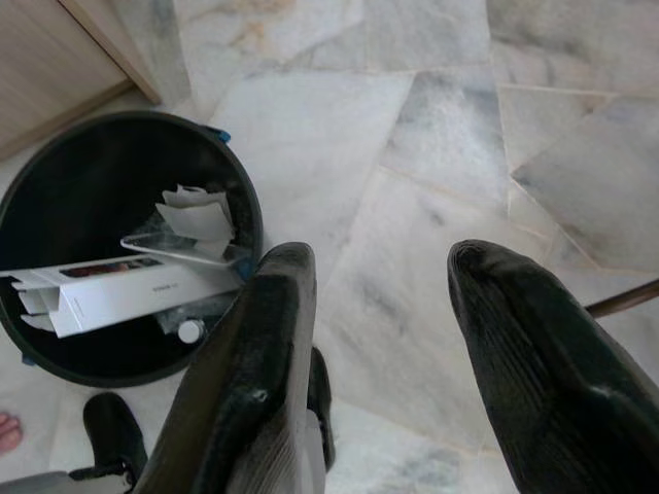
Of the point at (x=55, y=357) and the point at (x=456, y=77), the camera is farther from the point at (x=456, y=77).
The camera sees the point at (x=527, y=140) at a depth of 740 millimetres.
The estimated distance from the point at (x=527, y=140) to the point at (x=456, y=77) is 169 millimetres.
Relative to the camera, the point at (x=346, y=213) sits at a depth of 720 millimetres.
